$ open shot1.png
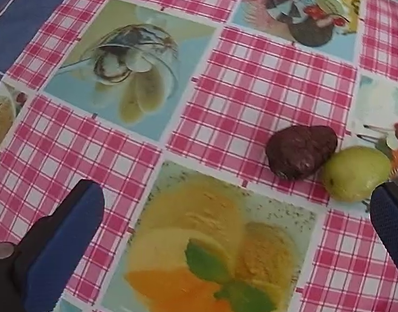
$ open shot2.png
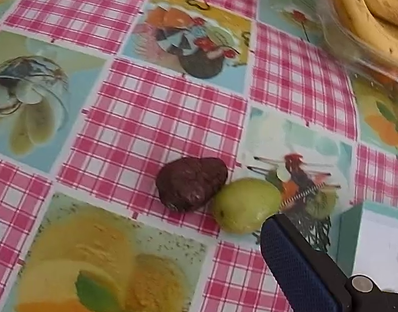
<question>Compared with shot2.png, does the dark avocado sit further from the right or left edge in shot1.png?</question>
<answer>left</answer>
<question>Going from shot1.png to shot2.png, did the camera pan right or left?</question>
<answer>right</answer>
